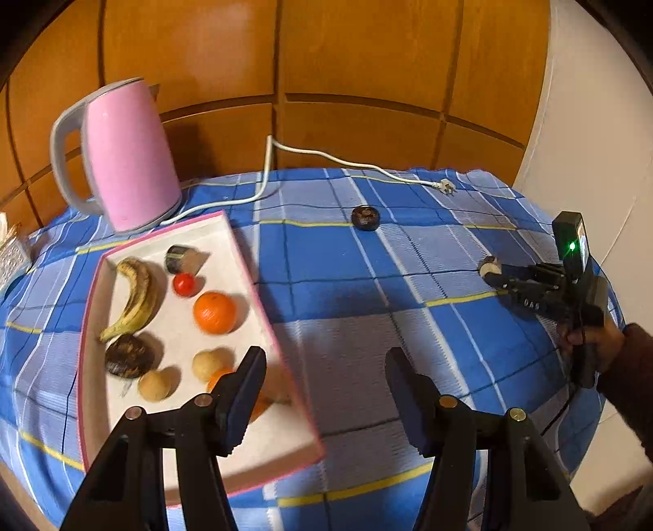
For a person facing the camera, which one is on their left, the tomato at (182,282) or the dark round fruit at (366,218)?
the dark round fruit

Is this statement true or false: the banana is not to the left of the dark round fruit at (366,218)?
false

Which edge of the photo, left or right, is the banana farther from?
right

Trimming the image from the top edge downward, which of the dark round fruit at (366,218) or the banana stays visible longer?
the banana

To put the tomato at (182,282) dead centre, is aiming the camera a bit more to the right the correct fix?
no

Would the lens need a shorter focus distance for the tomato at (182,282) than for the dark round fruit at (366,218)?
yes

